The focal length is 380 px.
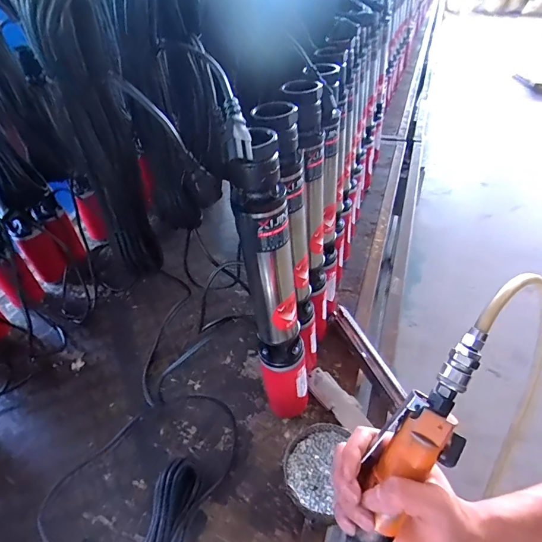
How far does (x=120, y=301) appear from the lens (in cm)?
99.1

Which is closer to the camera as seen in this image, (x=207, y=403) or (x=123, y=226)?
(x=123, y=226)

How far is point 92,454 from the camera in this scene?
2.286 feet

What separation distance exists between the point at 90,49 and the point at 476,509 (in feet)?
1.738

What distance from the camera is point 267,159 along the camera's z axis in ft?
1.250

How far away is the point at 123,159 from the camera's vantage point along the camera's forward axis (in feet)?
1.409

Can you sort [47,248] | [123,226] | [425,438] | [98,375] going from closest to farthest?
[425,438]
[123,226]
[98,375]
[47,248]

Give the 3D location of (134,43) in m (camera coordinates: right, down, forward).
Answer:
(-0.147, -0.245, 0.403)

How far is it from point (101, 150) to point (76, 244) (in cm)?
69.8

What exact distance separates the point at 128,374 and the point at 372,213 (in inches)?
34.11

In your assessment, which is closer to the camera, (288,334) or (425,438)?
(425,438)

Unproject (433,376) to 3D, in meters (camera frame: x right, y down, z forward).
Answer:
(0.676, 0.439, 1.560)

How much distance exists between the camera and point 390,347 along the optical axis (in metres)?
0.828

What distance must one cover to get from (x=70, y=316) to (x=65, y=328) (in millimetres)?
31

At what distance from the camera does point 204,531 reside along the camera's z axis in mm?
587

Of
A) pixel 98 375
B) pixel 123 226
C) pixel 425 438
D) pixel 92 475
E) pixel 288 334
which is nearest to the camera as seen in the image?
pixel 425 438

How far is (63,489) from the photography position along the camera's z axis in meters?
0.658

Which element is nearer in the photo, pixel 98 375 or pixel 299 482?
pixel 299 482

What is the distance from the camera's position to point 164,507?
22.50 inches

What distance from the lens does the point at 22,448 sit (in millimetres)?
718

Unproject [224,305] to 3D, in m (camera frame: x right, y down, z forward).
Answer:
(-0.117, 0.088, 0.949)

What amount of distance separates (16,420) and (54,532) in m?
0.316

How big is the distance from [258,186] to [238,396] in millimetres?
498
